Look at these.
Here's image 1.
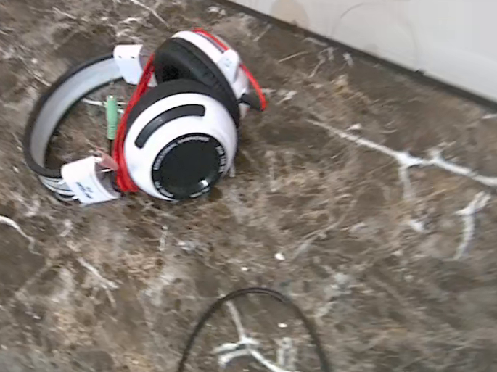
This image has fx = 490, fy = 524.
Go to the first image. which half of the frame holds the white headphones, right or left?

left

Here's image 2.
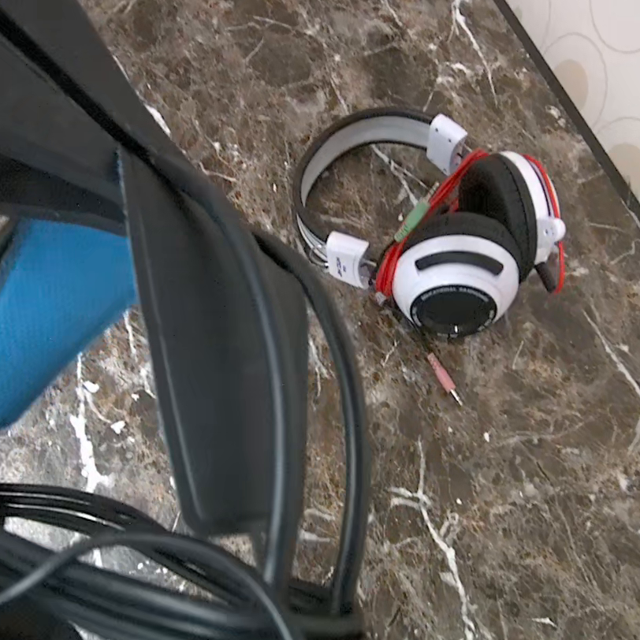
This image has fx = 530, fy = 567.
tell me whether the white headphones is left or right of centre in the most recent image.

right

